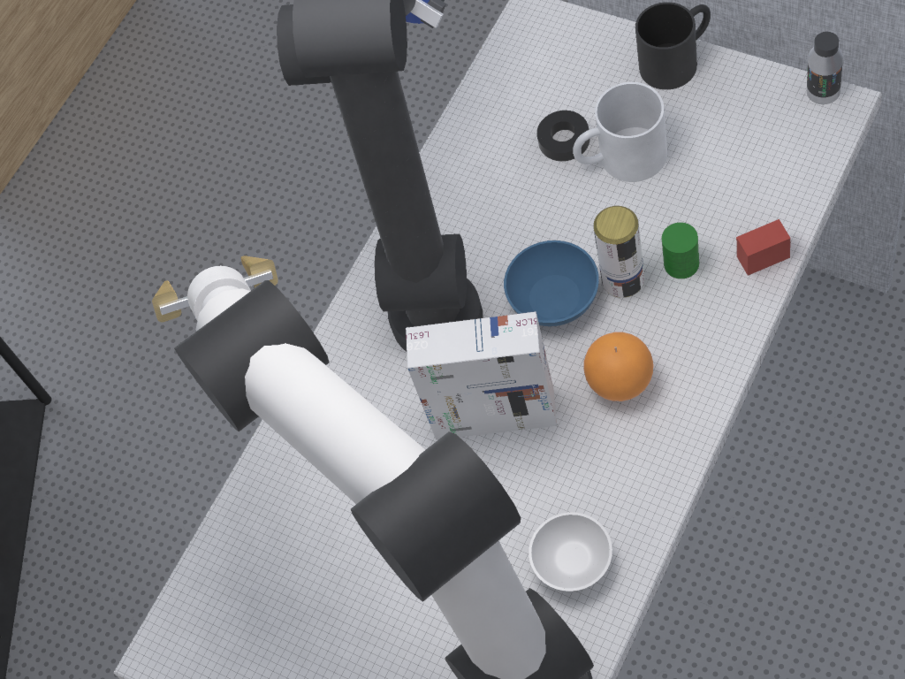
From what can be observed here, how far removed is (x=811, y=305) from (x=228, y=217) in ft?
3.603

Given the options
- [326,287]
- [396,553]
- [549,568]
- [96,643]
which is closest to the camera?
[396,553]

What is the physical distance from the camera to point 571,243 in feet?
6.580

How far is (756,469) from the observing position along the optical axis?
2676 millimetres

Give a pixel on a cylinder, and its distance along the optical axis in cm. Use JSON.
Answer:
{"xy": [680, 250], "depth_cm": 195.5}

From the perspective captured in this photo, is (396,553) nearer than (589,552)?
Yes

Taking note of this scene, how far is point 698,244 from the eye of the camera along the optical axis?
202.7 cm

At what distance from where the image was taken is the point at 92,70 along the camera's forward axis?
3322 millimetres

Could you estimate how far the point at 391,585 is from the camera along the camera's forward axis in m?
1.875

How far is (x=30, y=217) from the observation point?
10.386 ft

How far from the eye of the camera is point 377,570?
188.6 cm

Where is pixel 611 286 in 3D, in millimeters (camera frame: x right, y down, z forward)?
(194, -65, 1986)

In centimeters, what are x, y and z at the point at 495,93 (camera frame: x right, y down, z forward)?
(5.8, -33.1, 218.9)

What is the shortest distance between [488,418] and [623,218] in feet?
0.928

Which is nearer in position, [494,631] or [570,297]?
[494,631]

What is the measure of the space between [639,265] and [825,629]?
86.3cm

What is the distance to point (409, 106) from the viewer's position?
10.328 feet

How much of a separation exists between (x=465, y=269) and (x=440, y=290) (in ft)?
0.258

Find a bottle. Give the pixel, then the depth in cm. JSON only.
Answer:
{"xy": [825, 69], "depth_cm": 203.4}
